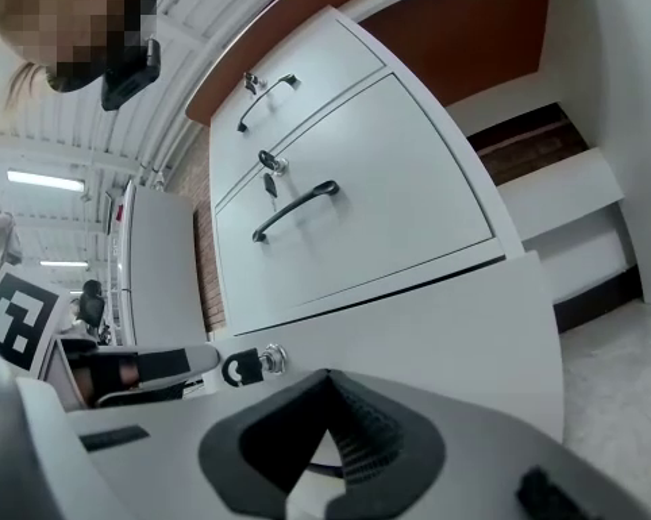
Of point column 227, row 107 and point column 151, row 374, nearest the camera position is point column 151, row 374.
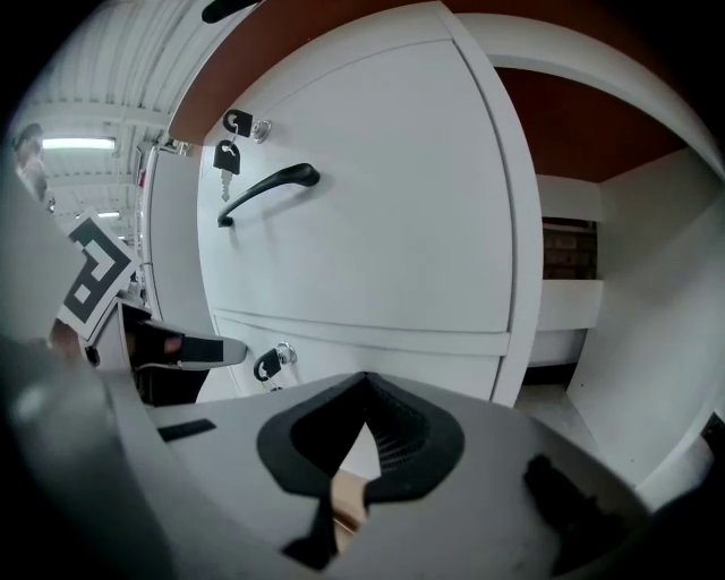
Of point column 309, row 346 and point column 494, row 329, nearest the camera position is point column 494, row 329.
